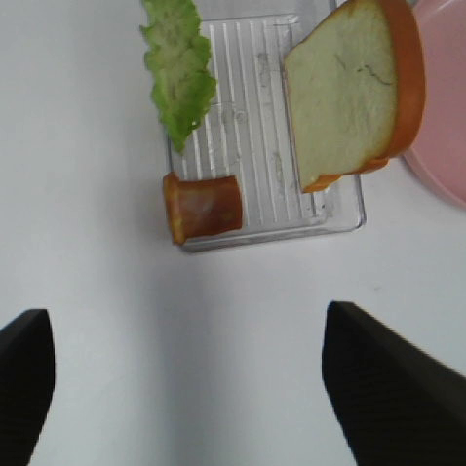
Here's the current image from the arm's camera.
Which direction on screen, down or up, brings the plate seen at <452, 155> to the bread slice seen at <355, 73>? Up
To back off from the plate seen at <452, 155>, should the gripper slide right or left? Left
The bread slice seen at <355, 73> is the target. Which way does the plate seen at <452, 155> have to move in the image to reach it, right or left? Left
